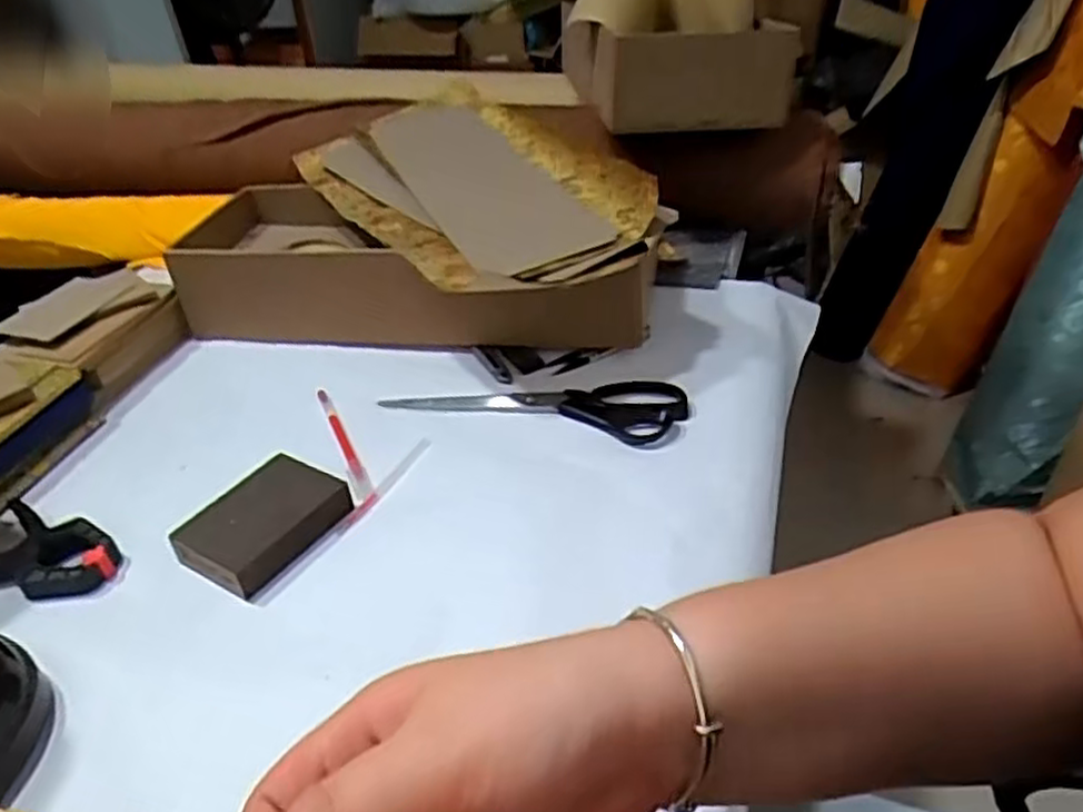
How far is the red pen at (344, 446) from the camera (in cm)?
63.5
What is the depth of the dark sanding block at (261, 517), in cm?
54.7
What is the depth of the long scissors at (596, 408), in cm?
64.7
